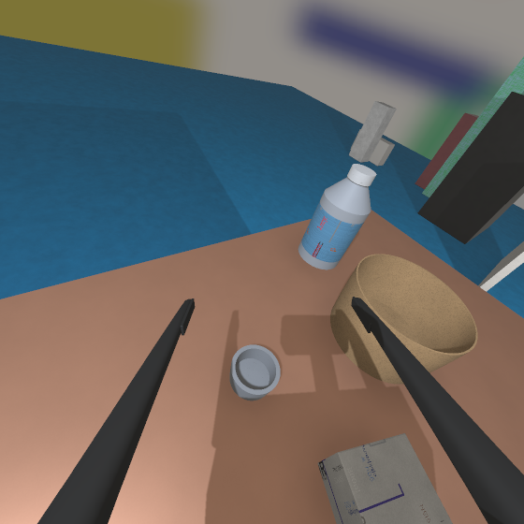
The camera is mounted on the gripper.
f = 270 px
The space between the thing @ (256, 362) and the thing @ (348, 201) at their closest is 0.168 metres.
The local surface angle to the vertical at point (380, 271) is 3 degrees.
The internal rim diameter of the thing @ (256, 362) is 0.036 metres.
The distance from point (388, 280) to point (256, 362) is 0.202 metres.
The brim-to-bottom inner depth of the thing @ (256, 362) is 0.015 metres.
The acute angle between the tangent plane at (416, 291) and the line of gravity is 4 degrees.
